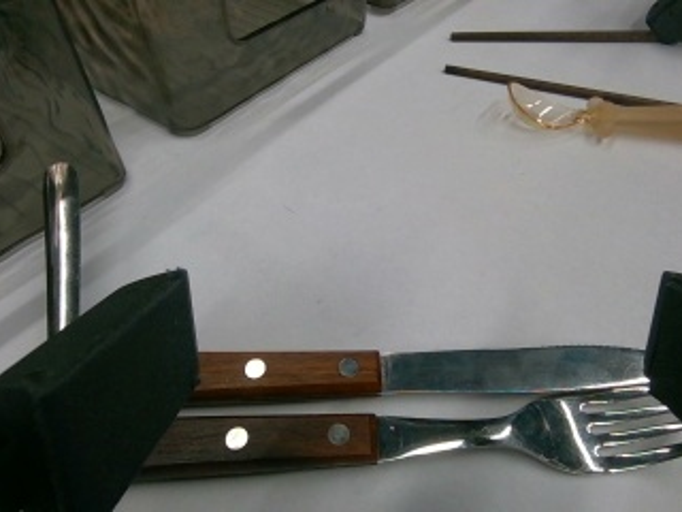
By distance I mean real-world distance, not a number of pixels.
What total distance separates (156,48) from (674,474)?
23.3cm

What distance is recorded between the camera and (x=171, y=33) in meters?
0.19

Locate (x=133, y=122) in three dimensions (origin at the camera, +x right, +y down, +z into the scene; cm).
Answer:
(-9.7, -6.2, 22.4)

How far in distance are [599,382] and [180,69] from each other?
19.8cm

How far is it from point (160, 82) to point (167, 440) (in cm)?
14.6

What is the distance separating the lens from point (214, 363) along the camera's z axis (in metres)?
0.14

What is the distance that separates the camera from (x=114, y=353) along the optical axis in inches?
2.56

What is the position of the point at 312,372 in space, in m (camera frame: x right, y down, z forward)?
(-0.008, 0.034, 0.137)

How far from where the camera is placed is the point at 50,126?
0.16 metres

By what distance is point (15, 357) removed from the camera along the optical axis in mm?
149

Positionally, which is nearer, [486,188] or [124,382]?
[124,382]

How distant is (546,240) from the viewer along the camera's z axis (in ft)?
0.61

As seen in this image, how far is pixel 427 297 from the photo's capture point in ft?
0.55

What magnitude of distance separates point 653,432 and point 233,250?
0.501ft

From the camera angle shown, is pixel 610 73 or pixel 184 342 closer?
pixel 184 342

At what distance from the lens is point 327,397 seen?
0.14 m

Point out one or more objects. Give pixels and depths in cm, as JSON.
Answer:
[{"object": "wooden-handled knife", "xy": [408, 370], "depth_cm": 14.2}, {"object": "silver metal handle", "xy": [60, 244], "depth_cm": 14.9}]

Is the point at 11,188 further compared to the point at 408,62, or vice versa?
the point at 408,62
